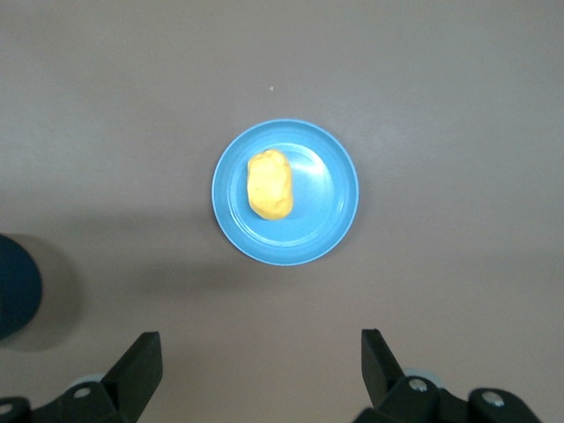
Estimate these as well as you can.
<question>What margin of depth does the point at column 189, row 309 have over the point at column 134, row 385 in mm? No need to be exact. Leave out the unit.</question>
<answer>376</answer>
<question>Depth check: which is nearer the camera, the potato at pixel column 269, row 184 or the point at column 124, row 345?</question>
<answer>potato at pixel column 269, row 184</answer>
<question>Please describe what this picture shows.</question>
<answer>The picture shows a yellow, potato-like object on a round blue plate set on a plain grey surface, with a dark blue rounded object at the left edge and two black gripper fingers at the bottom.</answer>
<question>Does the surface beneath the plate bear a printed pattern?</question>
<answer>No, the surface is plain grey without a printed pattern.</answer>
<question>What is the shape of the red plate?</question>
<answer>The plate is blue, and it is round.</answer>
